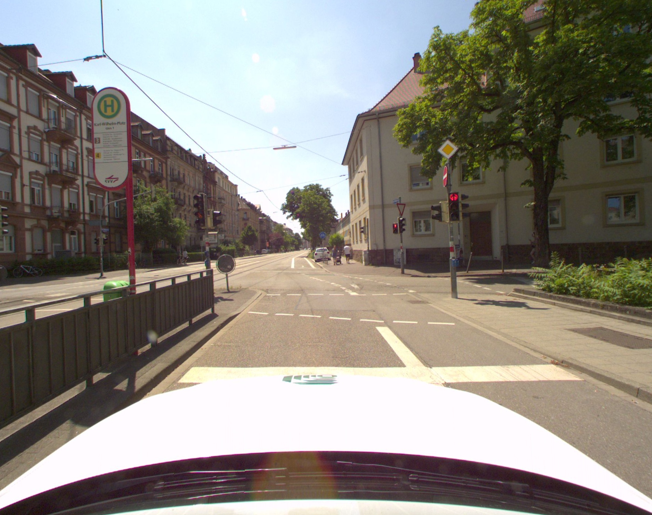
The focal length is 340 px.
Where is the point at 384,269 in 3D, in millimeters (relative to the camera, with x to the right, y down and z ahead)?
(3464, 743, 20694)

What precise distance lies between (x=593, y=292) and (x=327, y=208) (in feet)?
153

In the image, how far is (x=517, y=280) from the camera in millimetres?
13216

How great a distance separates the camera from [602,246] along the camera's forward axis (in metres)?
18.2

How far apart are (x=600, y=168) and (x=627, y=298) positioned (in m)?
15.0

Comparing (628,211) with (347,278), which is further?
(628,211)

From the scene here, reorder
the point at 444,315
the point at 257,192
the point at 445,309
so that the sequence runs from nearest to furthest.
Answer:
the point at 444,315
the point at 445,309
the point at 257,192

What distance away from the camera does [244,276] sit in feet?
61.7

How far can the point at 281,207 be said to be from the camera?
60.8 meters

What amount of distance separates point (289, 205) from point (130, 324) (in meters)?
58.5

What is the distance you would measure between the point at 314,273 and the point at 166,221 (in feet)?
79.1

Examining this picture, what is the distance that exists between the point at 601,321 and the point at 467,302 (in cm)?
302

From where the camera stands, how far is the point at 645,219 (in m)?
17.3

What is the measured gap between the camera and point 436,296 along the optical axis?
1034 centimetres

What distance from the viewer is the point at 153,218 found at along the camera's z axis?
34256mm

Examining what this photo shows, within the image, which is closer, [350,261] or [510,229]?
[510,229]

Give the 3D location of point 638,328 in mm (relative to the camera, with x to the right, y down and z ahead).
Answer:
(5067, 1142, 5857)

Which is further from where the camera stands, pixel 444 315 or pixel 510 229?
pixel 510 229

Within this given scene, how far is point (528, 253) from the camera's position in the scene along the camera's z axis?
19.9 metres

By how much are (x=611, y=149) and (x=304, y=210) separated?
129 feet

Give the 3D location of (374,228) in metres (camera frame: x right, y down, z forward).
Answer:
(3.31, -1.99, 23.38)

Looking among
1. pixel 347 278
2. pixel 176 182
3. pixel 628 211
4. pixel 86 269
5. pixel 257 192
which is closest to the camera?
pixel 347 278

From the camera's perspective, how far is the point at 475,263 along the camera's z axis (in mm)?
20738
